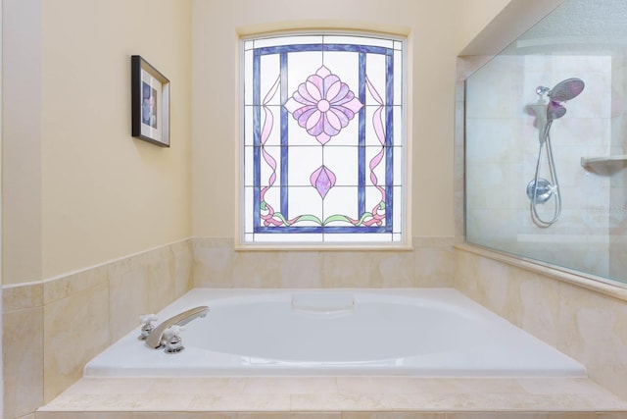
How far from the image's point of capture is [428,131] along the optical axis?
7.32ft

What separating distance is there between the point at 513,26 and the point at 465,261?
1251 mm

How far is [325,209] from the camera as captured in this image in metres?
2.36

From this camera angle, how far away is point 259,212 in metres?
2.36

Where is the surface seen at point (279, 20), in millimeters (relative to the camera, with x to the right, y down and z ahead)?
(-204, -1143, 2209)

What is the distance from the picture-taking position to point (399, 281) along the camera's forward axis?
2.24 metres

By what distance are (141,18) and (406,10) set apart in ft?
4.95

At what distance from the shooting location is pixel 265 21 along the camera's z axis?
2.21 meters

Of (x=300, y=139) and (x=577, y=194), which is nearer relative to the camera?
(x=577, y=194)

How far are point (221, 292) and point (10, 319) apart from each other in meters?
1.25

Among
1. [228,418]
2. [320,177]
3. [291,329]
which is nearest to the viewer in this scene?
[228,418]

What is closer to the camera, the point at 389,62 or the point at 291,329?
the point at 291,329

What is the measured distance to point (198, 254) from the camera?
7.36 feet

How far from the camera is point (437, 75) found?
7.30 ft

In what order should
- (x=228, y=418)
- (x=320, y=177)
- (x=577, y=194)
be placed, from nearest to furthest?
(x=228, y=418) < (x=577, y=194) < (x=320, y=177)

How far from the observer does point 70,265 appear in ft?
3.66

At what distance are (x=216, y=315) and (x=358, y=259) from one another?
0.88m

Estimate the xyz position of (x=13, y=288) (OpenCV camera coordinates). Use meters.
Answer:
(-0.78, 0.21, 0.95)

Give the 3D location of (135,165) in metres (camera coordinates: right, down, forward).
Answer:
(-0.75, -0.19, 1.53)

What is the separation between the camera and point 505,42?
6.57 feet

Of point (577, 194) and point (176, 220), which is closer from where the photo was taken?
point (577, 194)

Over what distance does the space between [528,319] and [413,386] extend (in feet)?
2.41

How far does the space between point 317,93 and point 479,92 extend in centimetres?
96
